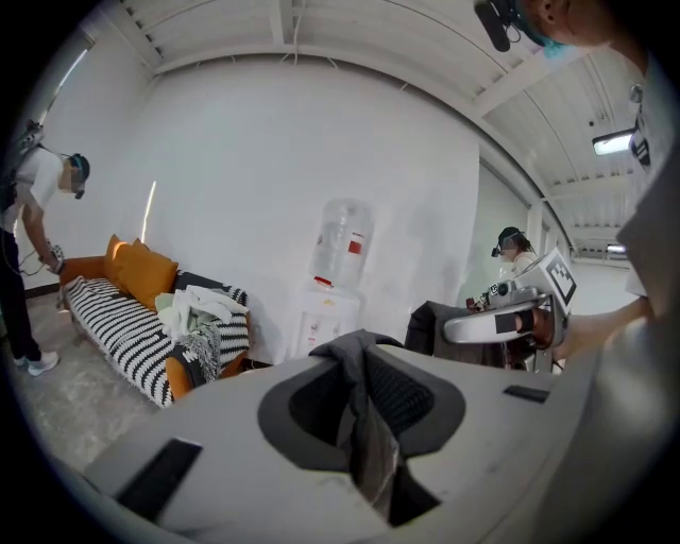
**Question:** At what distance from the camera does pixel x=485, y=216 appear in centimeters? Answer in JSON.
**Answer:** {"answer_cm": 140.0}

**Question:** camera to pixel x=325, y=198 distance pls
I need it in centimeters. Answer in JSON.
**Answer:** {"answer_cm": 98.8}

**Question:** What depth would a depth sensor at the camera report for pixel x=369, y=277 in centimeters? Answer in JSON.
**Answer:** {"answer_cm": 108.8}

